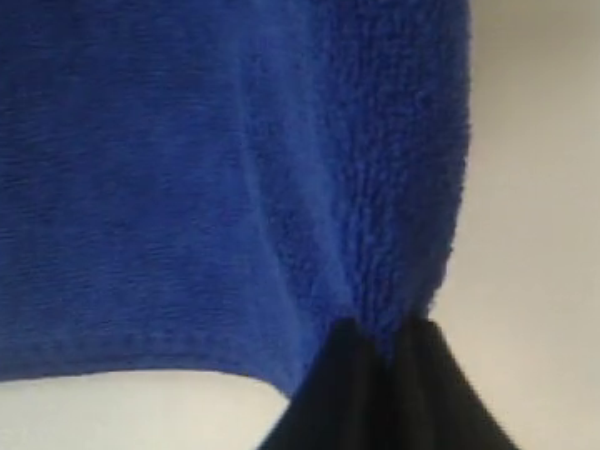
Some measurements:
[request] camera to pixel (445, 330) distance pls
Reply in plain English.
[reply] I'd estimate 19.1 cm.
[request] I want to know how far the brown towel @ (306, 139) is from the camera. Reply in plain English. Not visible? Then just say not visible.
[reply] not visible
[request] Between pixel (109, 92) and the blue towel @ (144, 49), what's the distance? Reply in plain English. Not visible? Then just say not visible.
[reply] My estimate is 1.2 cm.
